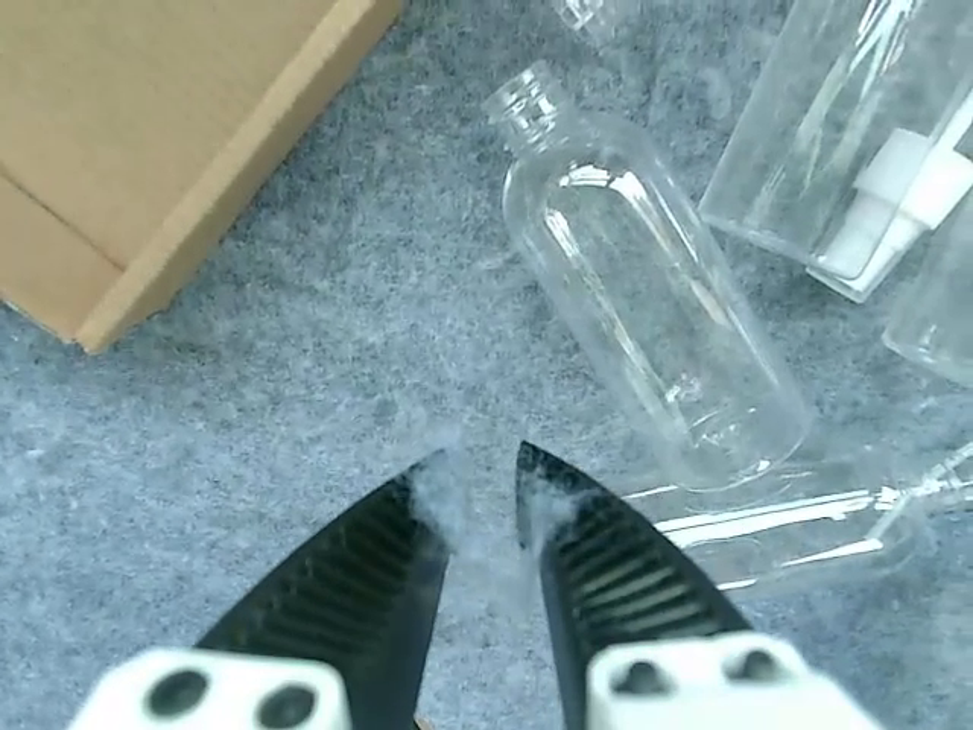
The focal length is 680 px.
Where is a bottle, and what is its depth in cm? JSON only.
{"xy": [624, 257], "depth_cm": 19.1}
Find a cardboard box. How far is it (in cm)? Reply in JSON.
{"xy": [149, 113], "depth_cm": 17.9}
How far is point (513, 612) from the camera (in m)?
0.23
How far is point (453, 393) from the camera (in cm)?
20.6
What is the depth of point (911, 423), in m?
0.21
